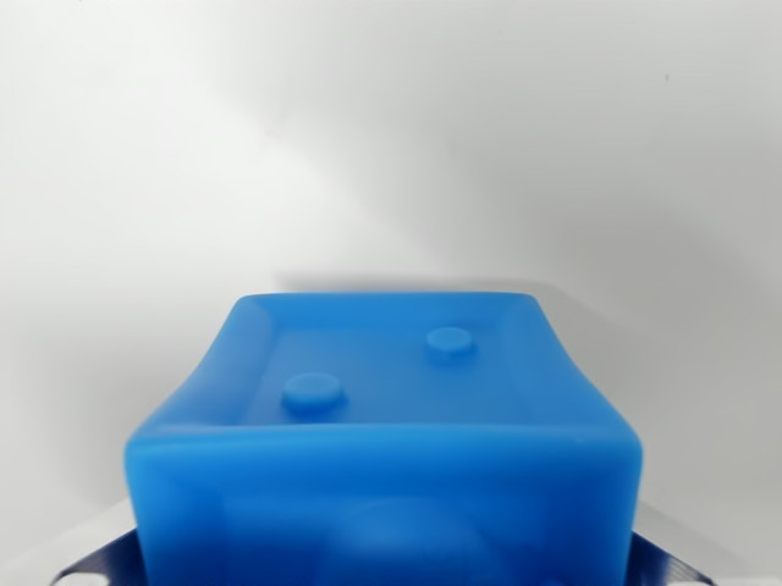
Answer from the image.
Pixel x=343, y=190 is 0.00 m above the tabletop.
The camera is 0.12 m above the tabletop.
